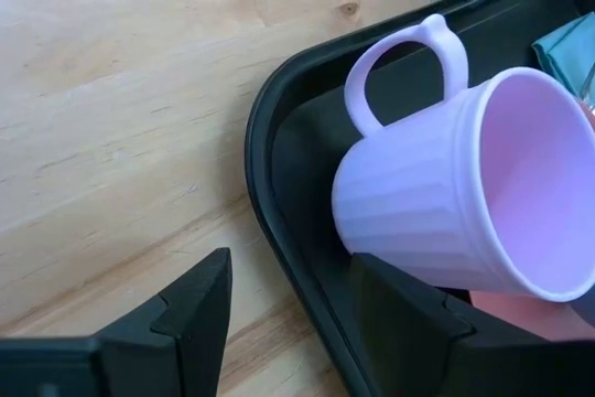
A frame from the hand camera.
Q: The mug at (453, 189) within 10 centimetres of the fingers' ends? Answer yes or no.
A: Yes.
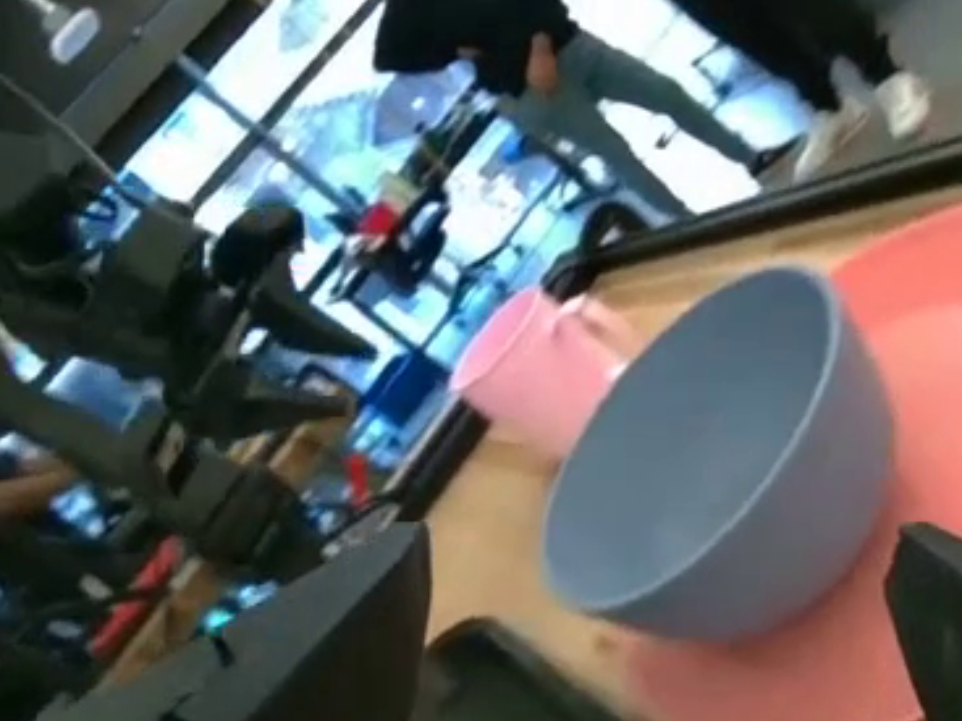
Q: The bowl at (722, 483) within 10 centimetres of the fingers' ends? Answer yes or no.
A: No.
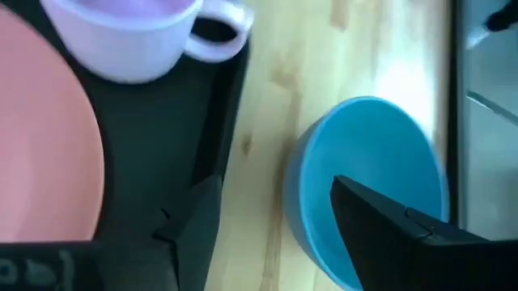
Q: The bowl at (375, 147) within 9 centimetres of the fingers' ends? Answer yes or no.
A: No.
